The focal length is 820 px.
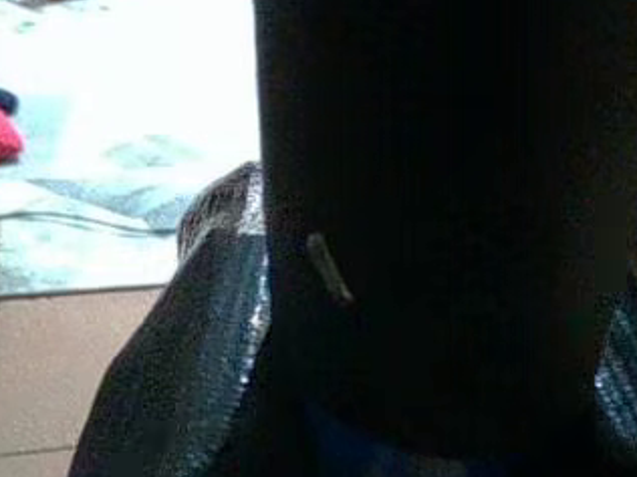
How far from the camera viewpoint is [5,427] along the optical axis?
1.069 metres

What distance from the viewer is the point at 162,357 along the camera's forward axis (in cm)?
6.4

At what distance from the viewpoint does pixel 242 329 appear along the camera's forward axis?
0.212ft

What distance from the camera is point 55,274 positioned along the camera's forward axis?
129.2 cm

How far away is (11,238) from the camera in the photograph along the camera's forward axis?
53.23 inches

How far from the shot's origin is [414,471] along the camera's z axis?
0.066 meters

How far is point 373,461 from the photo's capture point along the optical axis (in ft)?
0.216

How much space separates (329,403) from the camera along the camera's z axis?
0.064 m

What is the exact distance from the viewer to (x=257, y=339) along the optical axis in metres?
0.065
